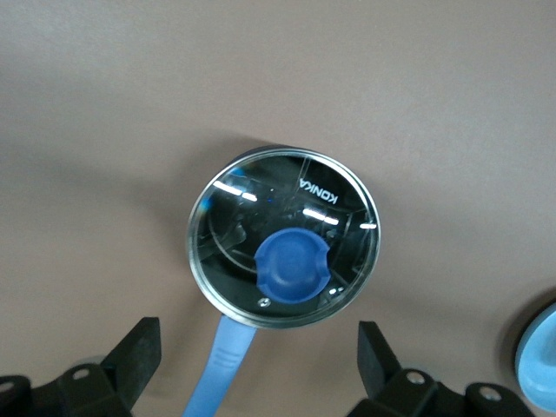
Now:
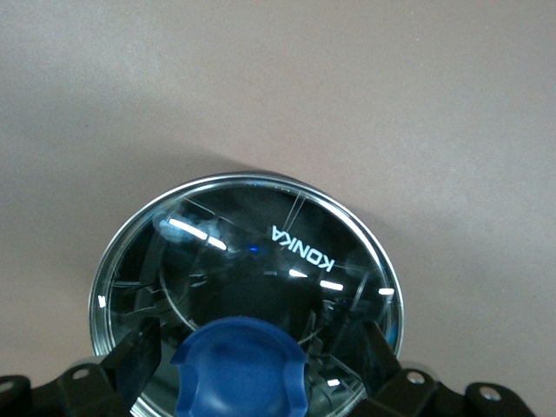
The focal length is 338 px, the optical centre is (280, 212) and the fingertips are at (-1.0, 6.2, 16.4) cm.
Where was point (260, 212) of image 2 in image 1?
[278, 173]
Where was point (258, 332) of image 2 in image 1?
[301, 236]
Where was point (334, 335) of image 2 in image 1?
[333, 256]
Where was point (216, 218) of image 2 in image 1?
[249, 180]
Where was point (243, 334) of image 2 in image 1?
[293, 237]
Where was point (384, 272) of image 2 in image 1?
[367, 205]
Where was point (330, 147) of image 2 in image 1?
[323, 124]
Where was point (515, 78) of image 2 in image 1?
[448, 68]
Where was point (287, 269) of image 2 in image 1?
[302, 210]
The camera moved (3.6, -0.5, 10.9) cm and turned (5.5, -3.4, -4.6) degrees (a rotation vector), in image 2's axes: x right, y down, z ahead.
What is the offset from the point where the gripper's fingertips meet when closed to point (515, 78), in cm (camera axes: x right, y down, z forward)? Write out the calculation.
Same point in image 1: (448, 68)
Lens distortion: small
Without the rotation = (448, 68) rotated by (-5.5, 3.4, 4.6) degrees = (477, 115)
Disparity in x = 477 - 515 = -38 px
Pixels from centre = 477 - 280 = 197 px
Depth = (focal length * move right - pixels from centre * move ahead) / disparity = (338 * 3.6 - 197 * 10.9) / (-38) = (1216.8 - 2147.3) / (-38) = -930.5 / (-38) = 24.5 cm
Right of the camera ≈ 17.2 cm
Down from the camera ≈ -9.8 cm
From the fingertips = (right, down, depth) - fingertips = (17.2, -9.8, 24.5) - (-1.0, 6.2, 16.4) = (18.2, -16.0, 8.1) cm
Is that point where the fingertips would close? no
